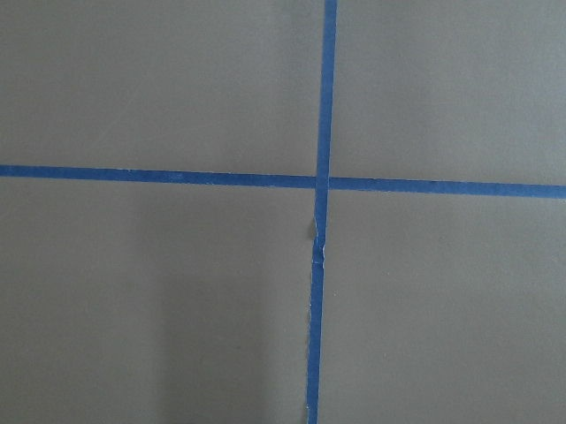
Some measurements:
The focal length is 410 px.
estimated depth of the spot at (x=166, y=183) - 34 centimetres
the spot at (x=288, y=193) depth (from camera) - 34 centimetres
distance camera to the spot at (x=340, y=352) - 33 centimetres
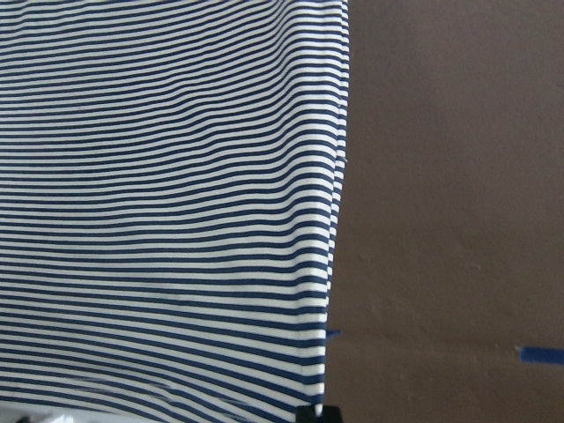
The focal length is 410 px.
estimated depth of the spot at (x=91, y=246) - 24 centimetres
the spot at (x=389, y=392) depth (from camera) - 28 centimetres
distance camera to the spot at (x=252, y=22) - 26 centimetres
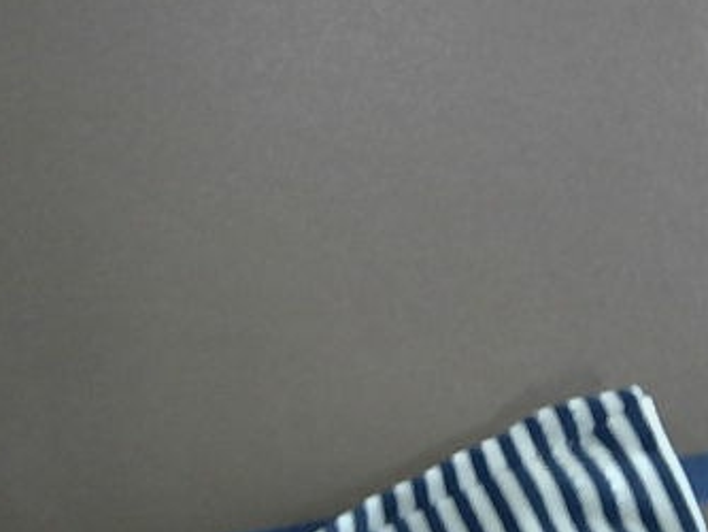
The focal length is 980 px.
estimated depth of the spot at (x=234, y=309) - 18 centimetres
the spot at (x=234, y=1) depth (from camera) - 19 centimetres
distance camera to the spot at (x=524, y=284) - 20 centimetres
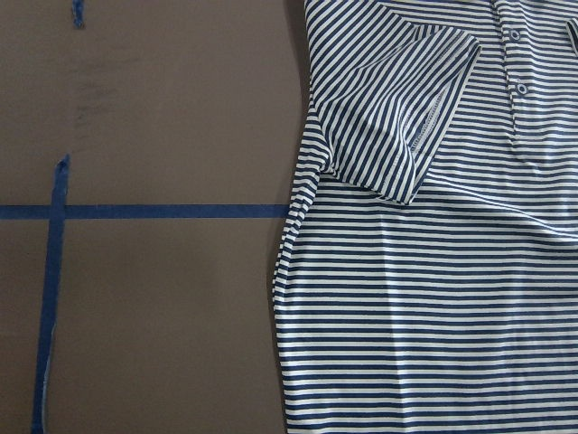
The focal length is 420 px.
estimated depth of the spot at (x=200, y=183) - 31 centimetres
the spot at (x=83, y=320) depth (from camera) - 28 centimetres
distance camera to the spot at (x=135, y=390) - 27 centimetres
